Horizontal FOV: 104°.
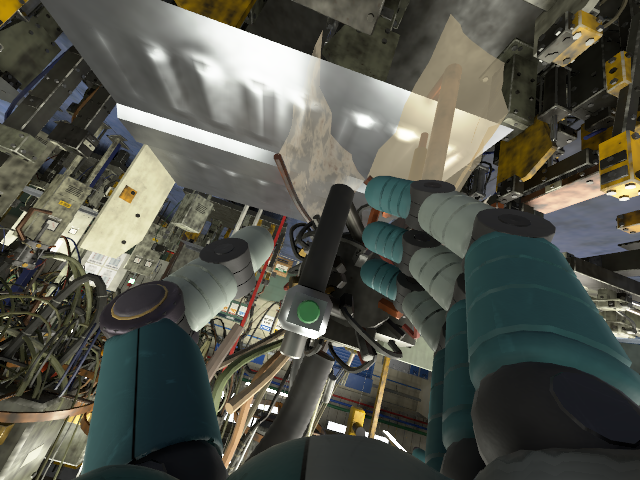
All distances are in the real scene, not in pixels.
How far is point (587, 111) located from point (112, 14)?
120.7 cm

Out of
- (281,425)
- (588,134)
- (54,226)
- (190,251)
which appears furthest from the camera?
(190,251)

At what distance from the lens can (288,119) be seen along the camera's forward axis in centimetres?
67.7

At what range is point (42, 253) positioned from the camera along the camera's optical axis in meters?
1.867

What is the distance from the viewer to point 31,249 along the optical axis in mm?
1801

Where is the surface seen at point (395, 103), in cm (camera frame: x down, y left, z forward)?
(-30.5, -16.9, 55.8)

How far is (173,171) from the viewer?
3.744 feet

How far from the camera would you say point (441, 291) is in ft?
0.456

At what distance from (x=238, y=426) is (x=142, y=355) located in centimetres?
28.8

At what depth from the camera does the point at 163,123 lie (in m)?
0.799

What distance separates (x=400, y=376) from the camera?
728.3 cm

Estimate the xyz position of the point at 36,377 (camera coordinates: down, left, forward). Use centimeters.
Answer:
(78.1, 161.1, 141.7)

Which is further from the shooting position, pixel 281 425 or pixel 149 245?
pixel 149 245

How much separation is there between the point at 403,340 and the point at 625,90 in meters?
0.662

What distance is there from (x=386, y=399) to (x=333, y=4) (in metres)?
8.449

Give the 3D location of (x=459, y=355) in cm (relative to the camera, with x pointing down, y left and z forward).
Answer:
(4.5, -5.5, 9.8)

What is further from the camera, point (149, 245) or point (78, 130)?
point (149, 245)

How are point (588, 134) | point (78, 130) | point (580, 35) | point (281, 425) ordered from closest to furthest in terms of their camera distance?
point (281, 425)
point (580, 35)
point (588, 134)
point (78, 130)

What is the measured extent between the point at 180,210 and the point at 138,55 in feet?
6.647

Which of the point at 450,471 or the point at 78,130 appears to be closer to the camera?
the point at 450,471

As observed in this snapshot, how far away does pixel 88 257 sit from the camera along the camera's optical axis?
4076mm

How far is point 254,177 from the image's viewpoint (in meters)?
1.023

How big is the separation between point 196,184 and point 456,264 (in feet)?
4.290
